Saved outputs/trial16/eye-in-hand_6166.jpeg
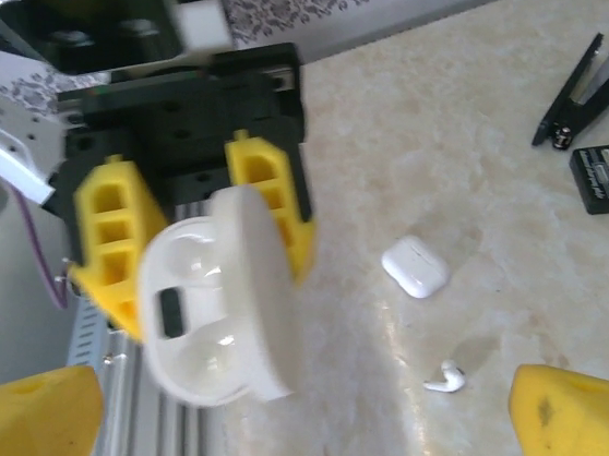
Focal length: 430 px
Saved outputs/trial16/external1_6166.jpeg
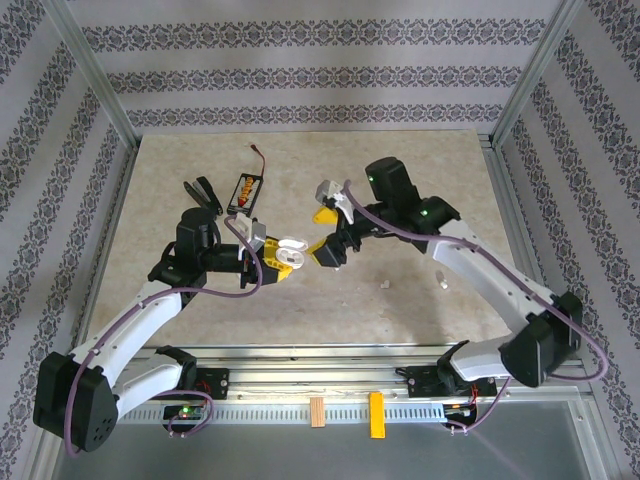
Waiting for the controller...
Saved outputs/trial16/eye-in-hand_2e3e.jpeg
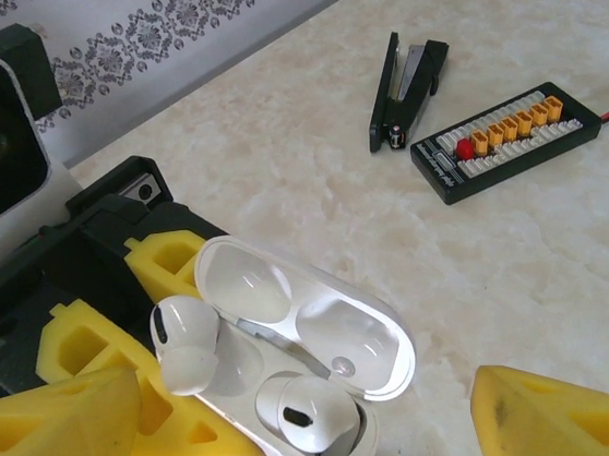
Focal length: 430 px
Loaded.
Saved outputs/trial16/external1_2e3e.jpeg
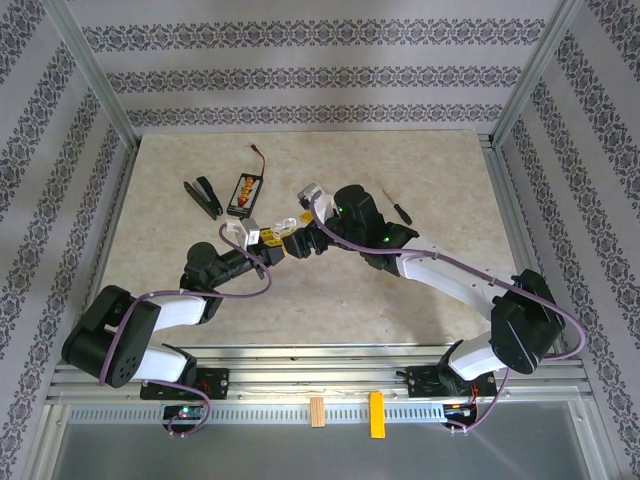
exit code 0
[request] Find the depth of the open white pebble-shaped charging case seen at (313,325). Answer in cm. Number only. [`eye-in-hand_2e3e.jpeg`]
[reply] 10
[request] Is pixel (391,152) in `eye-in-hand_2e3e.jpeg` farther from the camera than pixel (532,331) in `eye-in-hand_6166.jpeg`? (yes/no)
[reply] Yes
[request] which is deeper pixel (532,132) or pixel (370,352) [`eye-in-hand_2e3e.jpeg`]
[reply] pixel (532,132)
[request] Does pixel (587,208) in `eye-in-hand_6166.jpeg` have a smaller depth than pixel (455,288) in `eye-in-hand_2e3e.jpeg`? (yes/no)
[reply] No
